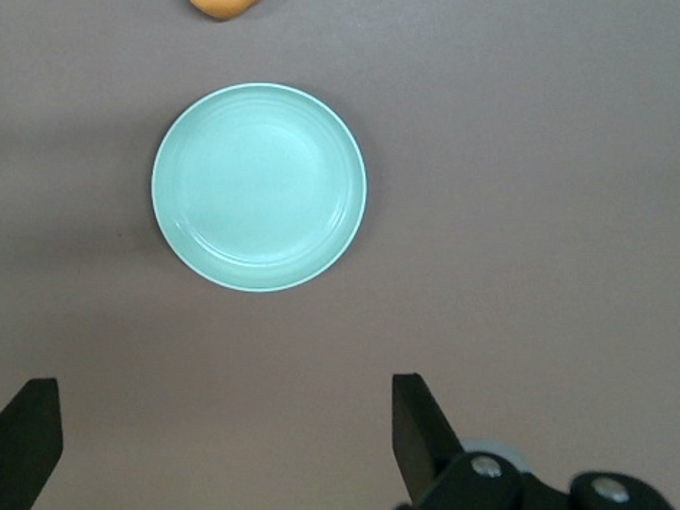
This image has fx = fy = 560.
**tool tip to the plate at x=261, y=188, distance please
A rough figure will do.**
Around 38 cm

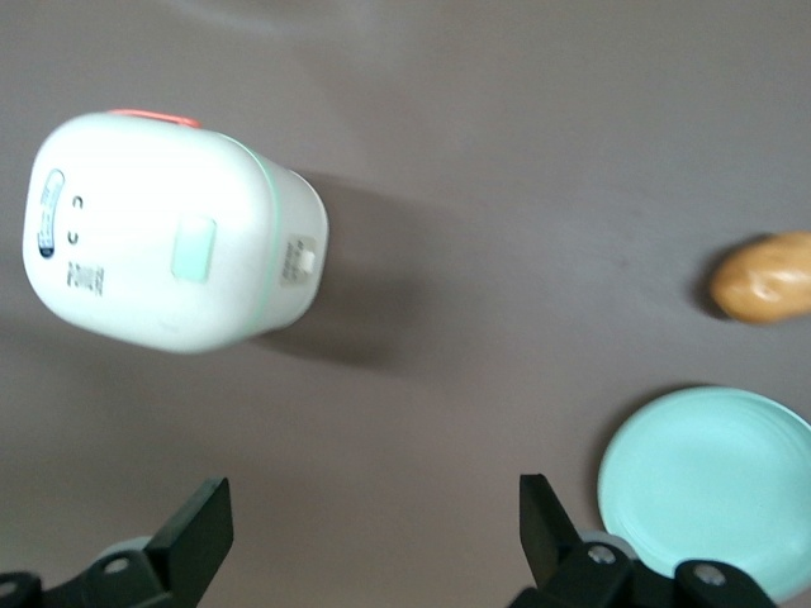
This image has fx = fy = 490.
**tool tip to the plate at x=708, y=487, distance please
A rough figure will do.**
Around 42 cm

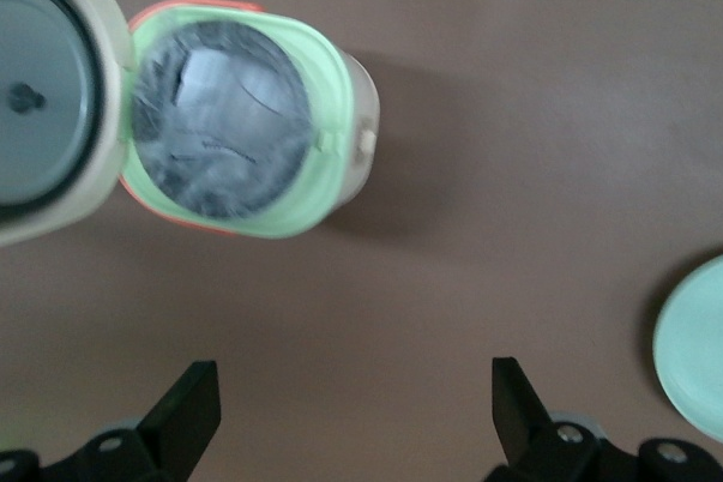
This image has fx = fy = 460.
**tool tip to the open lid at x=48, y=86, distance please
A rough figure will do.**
Around 25 cm

